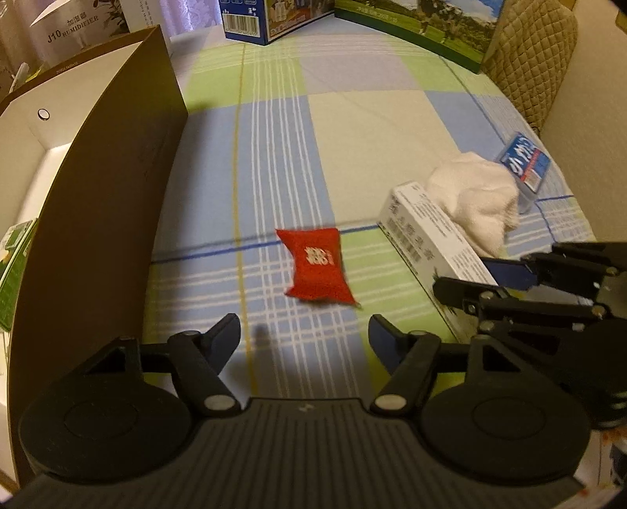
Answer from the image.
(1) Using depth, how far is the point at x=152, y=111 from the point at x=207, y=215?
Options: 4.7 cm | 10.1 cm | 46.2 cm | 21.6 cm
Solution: 10.1 cm
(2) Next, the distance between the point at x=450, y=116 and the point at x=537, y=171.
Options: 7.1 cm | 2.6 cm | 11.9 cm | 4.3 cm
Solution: 11.9 cm
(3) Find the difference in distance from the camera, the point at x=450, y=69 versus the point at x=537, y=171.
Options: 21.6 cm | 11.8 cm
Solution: 11.8 cm
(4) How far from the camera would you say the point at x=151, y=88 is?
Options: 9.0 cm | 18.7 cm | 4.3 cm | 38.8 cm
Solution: 18.7 cm
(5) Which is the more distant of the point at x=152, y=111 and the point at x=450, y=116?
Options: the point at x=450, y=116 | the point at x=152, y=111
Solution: the point at x=450, y=116
